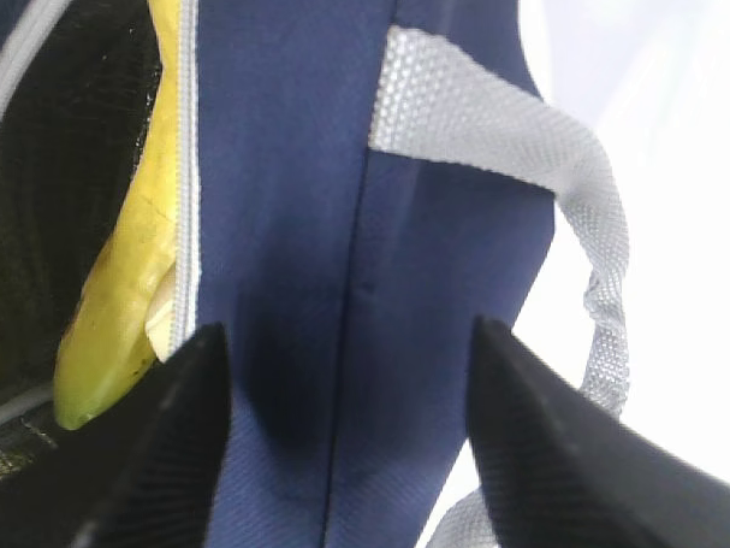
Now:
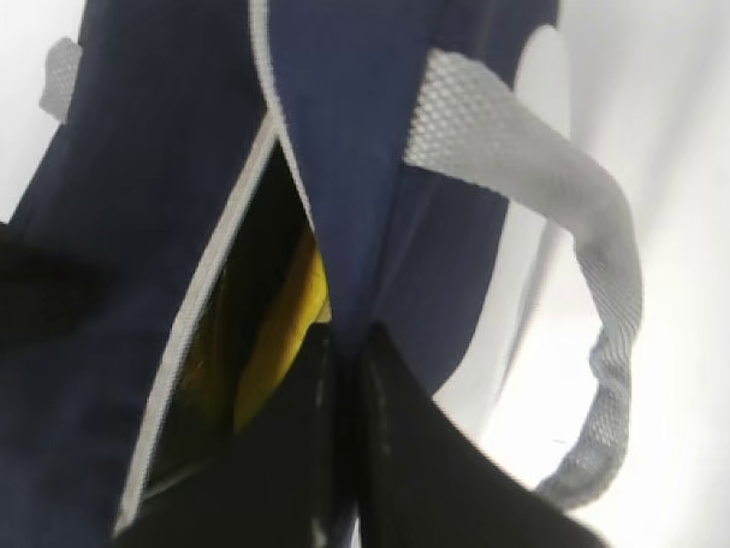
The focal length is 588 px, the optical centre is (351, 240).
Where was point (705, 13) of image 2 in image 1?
out of view
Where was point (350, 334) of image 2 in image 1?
on the gripper
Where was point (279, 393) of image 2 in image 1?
on the gripper
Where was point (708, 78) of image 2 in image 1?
out of view
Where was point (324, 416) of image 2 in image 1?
on the gripper
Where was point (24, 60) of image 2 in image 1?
out of view
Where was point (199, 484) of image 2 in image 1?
on the gripper
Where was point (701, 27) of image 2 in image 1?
out of view
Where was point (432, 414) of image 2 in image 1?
on the gripper
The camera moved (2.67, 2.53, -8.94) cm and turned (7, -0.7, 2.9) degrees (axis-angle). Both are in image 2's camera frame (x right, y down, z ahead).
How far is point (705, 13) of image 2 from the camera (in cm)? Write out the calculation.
Match in image 1: out of view, so can't triangulate
Depth: about 30.9 cm
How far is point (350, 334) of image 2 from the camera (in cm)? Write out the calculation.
Match in image 1: it moves with the camera, so can't triangulate
Depth: about 10.8 cm
